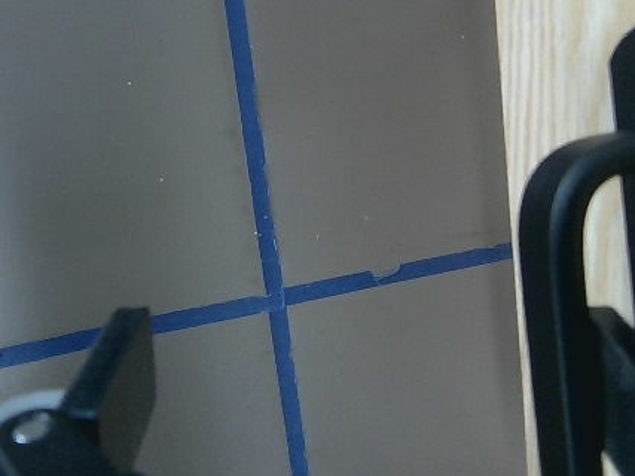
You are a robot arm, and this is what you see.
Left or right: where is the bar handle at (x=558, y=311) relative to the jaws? right
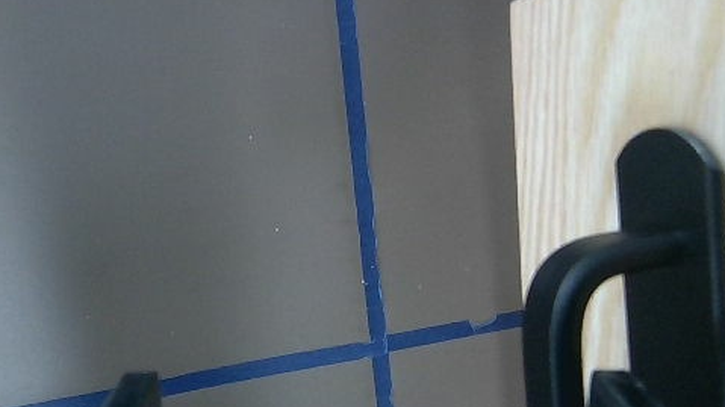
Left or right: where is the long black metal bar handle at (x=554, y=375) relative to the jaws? right
